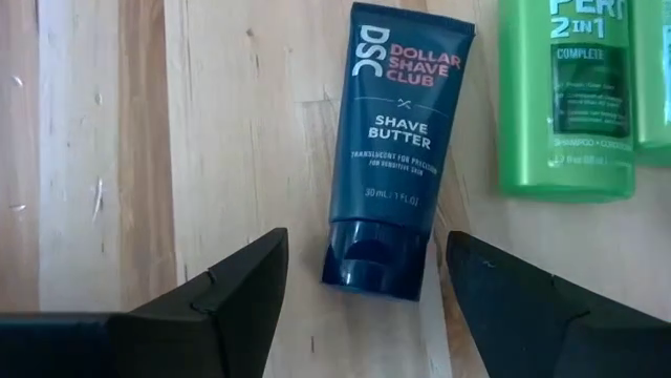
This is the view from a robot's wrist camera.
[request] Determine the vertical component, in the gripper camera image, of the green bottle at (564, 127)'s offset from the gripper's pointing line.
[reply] up 3.9 cm
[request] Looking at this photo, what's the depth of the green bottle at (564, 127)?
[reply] 10.0 cm
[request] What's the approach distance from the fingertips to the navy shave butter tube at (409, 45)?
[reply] 2.7 cm
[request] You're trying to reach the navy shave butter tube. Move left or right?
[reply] right
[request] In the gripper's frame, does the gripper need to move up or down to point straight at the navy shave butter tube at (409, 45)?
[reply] up
